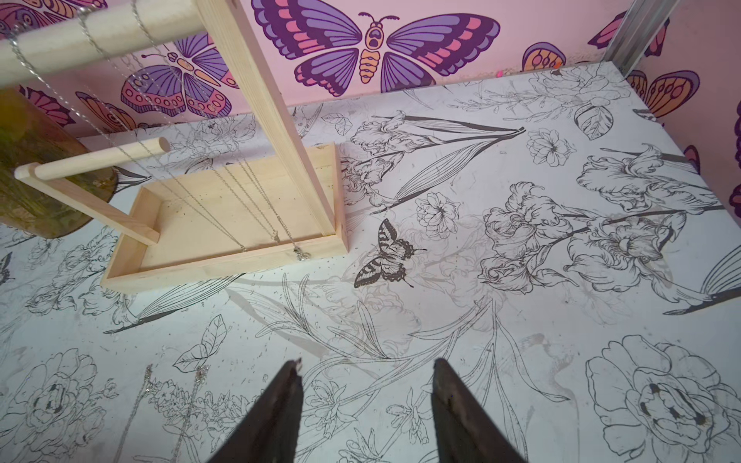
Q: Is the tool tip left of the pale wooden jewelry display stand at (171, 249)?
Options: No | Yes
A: No
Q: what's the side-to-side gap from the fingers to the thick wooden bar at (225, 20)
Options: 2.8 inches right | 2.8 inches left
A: 2.8 inches left
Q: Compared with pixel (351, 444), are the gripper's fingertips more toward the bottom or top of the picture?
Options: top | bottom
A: top
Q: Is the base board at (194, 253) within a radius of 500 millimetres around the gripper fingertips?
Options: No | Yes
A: Yes
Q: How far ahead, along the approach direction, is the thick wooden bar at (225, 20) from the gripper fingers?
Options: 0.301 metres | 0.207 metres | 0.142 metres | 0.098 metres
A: 0.098 metres
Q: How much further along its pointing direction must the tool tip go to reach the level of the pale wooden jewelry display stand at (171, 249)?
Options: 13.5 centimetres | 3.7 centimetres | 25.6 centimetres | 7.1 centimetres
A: 25.6 centimetres
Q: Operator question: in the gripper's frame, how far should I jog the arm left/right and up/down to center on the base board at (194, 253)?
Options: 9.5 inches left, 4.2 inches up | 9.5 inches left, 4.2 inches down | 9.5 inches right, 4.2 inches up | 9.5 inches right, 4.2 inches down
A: 9.5 inches left, 4.2 inches down
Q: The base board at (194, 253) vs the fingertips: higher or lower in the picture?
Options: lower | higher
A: higher
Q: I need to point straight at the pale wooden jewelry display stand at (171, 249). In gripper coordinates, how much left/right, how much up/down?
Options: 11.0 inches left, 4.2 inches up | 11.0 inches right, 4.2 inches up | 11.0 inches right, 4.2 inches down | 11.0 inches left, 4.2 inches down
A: 11.0 inches left, 4.2 inches down
